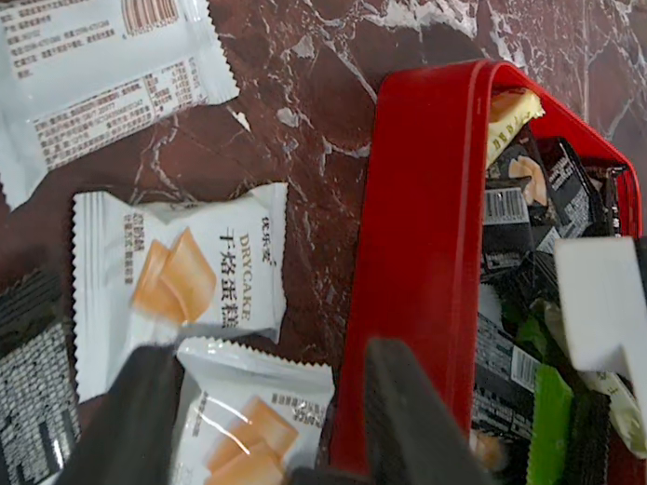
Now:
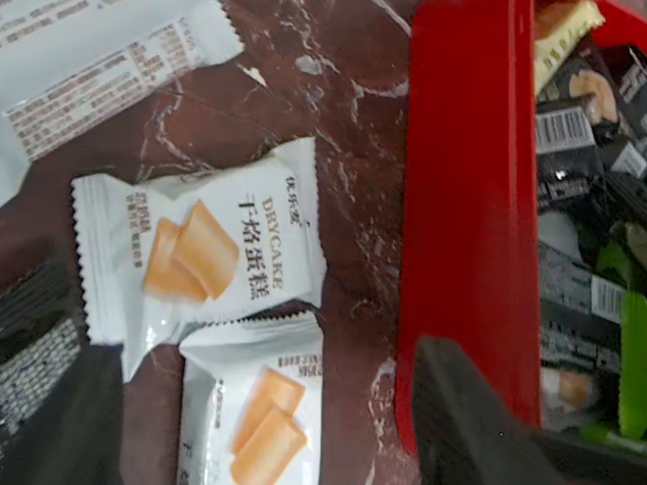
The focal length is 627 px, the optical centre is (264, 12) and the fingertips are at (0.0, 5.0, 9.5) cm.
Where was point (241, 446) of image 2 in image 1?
[219, 465]
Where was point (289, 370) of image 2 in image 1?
[284, 409]
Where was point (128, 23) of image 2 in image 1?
[145, 56]
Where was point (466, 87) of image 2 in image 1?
[424, 155]
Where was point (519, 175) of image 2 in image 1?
[465, 241]
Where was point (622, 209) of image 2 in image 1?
[543, 287]
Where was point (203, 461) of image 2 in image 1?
[176, 466]
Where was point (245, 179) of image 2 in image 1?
[227, 213]
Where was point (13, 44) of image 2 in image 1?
[46, 59]
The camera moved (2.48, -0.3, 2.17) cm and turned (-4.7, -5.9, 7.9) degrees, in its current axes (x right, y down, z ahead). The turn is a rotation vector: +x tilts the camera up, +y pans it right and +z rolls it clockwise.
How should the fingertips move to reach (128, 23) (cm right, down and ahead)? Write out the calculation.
Same point in image 1: (145, 56)
Lens distortion: small
Corrected for the turn = (145, 56) rotated by (4.7, 5.9, -7.9) degrees = (214, 16)
Shift in x = 214 - 128 = 86 px
Pixels from centre = 214 - 264 = -50 px
Depth = (focal length * move right - pixels from centre * move ahead) / shift = (627 * 2.48 - (-50) * 2.17) / 86 = (1554.96 - (-108.5)) / 86 = 1663.46 / 86 = 19.3 cm
Right of the camera = (x - centre x) * depth / focal length = (128 - 264) * 19.3 / 627 = -4.2 cm
Down from the camera = (y - centre y) * depth / focal length = (23 - 12) * 19.3 / 627 = 0.3 cm
From the fingertips = (right, down, depth) - fingertips = (-4.2, 0.3, 19.3) - (0.0, 5.0, 9.5) = (-4.2, -4.7, 9.8) cm
Between the fingers? no
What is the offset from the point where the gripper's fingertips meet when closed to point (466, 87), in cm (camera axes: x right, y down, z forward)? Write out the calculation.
Same point in image 1: (424, 155)
Lens distortion: small
Corrected for the turn = (424, 155) rotated by (4.7, 5.9, -7.9) degrees = (507, 78)
Shift in x = 507 - 466 = 41 px
Pixels from centre = 507 - 264 = 243 px
Depth = (focal length * move right - pixels from centre * move ahead) / shift = (627 * 2.48 - 243 * 2.17) / 41 = (1554.96 - 527.31) / 41 = 1027.65 / 41 = 25.1 cm
Right of the camera: about 8.1 cm
Down from the camera: about 2.8 cm
From the fingertips = (right, down, depth) - fingertips = (8.1, 2.8, 25.1) - (0.0, 5.0, 9.5) = (8.1, -2.2, 15.6) cm
Between the fingers? no
